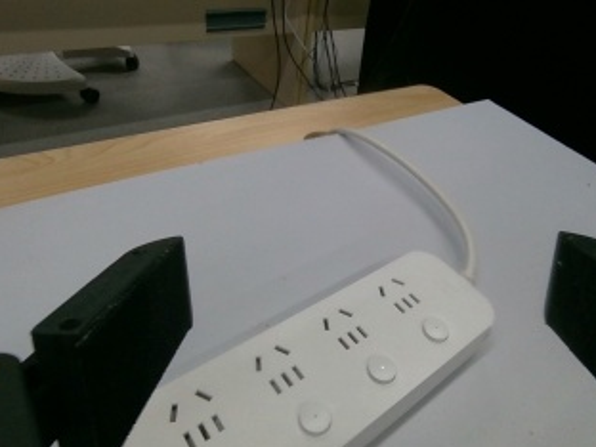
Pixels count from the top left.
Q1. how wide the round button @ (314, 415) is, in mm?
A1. 15

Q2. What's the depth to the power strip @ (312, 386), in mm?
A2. 193

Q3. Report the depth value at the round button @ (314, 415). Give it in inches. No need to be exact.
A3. 7

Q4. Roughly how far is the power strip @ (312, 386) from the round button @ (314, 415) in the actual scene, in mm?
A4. 14

